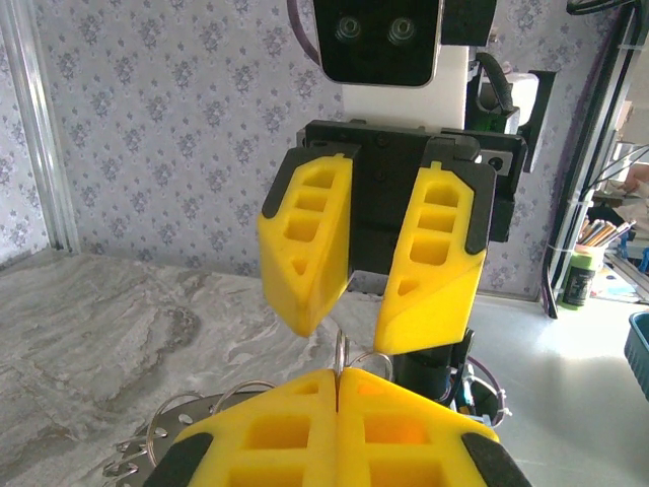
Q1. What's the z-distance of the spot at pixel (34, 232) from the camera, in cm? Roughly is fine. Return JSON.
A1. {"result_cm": 83}

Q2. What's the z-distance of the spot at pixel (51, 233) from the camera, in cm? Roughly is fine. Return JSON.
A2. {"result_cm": 87}

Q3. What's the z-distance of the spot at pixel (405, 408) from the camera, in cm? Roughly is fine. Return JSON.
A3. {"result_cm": 7}

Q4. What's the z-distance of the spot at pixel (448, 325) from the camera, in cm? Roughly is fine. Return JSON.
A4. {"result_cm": 12}

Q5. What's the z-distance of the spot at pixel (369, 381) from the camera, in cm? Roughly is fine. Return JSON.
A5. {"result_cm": 8}

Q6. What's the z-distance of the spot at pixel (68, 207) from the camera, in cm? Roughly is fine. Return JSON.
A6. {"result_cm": 86}

